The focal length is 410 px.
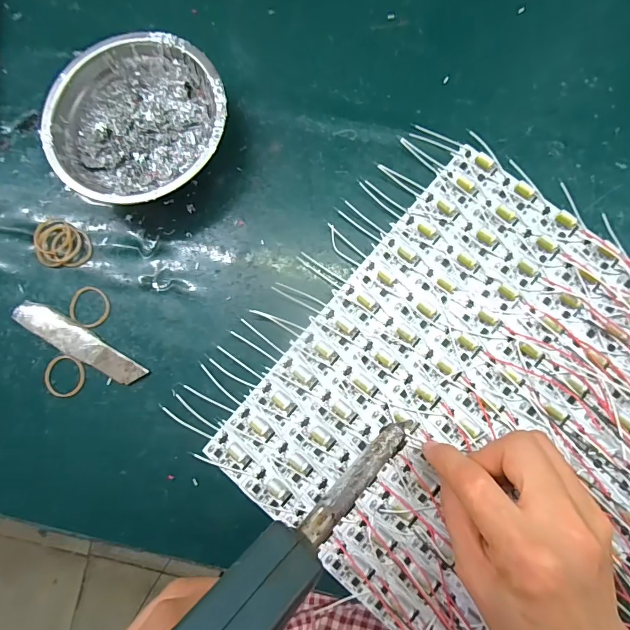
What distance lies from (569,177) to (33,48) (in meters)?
0.44

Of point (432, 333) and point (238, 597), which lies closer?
point (238, 597)

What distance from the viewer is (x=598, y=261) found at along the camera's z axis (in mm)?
282

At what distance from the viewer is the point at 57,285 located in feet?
1.00

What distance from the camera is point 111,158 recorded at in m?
0.31

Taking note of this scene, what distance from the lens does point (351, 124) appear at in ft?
1.01

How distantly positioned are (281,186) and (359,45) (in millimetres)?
128

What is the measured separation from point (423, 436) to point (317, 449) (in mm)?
71

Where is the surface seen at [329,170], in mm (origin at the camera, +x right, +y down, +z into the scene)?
(10, -108, 304)

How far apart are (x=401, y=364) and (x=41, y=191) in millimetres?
305

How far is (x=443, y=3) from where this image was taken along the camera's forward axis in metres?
0.32

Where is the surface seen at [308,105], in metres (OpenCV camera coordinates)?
(-0.005, -0.162, 0.315)

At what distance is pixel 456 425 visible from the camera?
27.0cm

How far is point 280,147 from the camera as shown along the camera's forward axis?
314 millimetres

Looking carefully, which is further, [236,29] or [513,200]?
[236,29]

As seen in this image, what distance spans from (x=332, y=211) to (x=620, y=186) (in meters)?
0.21

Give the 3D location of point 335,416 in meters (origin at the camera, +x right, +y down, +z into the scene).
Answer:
(0.014, 0.069, 0.276)

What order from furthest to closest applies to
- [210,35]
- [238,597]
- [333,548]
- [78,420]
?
[210,35]
[78,420]
[333,548]
[238,597]

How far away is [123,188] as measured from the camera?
0.30 meters

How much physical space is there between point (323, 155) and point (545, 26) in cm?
19.5

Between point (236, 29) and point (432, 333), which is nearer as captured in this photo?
point (432, 333)

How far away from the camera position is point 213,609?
0.471 feet

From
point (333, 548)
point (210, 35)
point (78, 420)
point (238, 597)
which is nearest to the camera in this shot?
point (238, 597)
